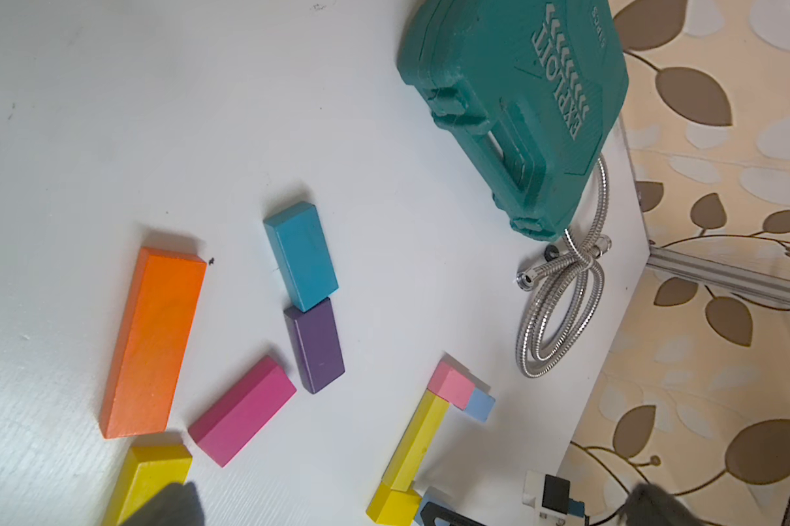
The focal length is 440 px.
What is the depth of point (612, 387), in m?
0.858
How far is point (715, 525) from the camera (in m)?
0.703
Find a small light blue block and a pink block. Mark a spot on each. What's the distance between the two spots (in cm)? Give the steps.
Small light blue block: pixel (295, 232), depth ≈ 26.3 cm
Pink block: pixel (234, 419), depth ≈ 26.4 cm
Difference in the image plane ≈ 11.2 cm
Depth difference = 26.4 − 26.3 = 0.1 cm
Total distance = √(difference in the image plane² + depth difference²) = √(11.2² + 0.1²) = 11.2 cm
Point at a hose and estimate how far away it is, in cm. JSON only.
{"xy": [569, 269], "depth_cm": 52.8}
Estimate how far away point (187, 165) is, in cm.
22.2
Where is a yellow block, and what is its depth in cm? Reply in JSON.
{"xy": [417, 438], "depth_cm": 41.1}
